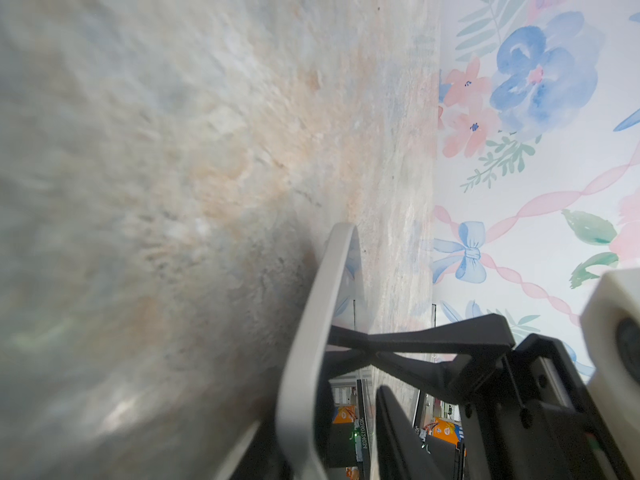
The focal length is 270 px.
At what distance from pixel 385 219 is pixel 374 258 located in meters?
0.033

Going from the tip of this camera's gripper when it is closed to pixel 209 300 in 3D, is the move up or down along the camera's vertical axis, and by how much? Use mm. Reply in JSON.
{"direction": "up", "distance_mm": 39}

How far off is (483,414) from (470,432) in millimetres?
13

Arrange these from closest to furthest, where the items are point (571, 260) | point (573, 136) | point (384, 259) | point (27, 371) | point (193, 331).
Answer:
1. point (27, 371)
2. point (193, 331)
3. point (384, 259)
4. point (573, 136)
5. point (571, 260)

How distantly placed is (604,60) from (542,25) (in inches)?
3.73

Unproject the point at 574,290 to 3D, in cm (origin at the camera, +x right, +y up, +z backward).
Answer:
(49.3, -9.1, -48.9)

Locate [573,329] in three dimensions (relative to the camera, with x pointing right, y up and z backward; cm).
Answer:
(52.3, -17.3, -51.9)

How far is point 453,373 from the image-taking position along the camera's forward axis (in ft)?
0.457

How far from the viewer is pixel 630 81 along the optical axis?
35.2cm

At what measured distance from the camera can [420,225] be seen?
0.347 metres

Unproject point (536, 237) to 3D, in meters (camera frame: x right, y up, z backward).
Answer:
(0.410, 0.005, -0.482)

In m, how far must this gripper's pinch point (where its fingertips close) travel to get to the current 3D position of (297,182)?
0.072

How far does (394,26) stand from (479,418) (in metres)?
0.230

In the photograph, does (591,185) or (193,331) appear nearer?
(193,331)

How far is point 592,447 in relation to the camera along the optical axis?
3.67 inches

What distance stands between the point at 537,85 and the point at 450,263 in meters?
0.334

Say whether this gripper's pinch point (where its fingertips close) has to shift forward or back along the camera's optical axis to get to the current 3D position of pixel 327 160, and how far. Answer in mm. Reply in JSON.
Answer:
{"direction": "forward", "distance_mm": 18}

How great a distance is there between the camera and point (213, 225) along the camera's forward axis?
6.5cm

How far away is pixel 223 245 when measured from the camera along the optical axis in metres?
0.067

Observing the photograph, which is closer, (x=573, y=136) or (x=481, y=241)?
(x=573, y=136)

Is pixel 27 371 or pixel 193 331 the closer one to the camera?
pixel 27 371

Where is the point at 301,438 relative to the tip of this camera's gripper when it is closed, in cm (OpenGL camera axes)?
(-0.8, 1.6, 4.0)

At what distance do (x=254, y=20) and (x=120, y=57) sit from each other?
0.039 meters

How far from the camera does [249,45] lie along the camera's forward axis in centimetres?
7.0

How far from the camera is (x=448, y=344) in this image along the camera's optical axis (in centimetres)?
12.6

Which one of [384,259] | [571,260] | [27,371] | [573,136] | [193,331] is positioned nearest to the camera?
[27,371]

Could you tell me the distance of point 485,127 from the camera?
45.3cm
